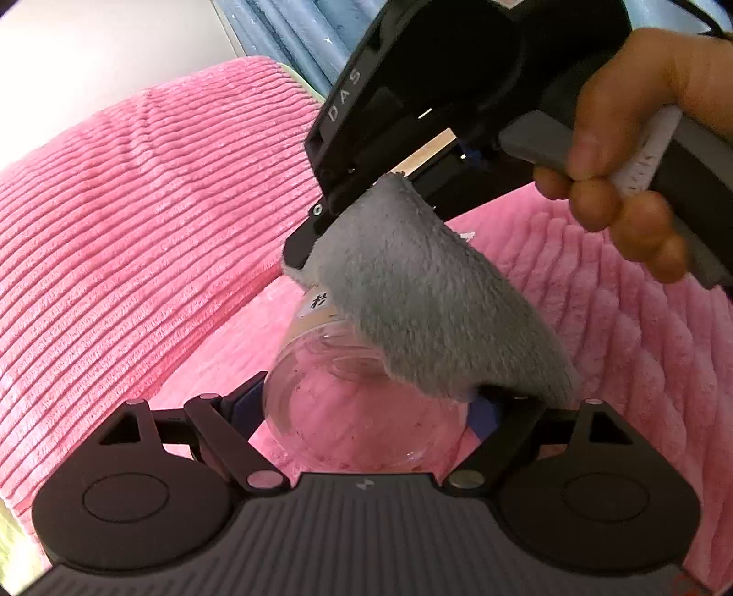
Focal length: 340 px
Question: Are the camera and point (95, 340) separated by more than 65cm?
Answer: nope

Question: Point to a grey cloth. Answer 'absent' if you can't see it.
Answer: (435, 312)

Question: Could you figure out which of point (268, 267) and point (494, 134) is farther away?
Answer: point (268, 267)

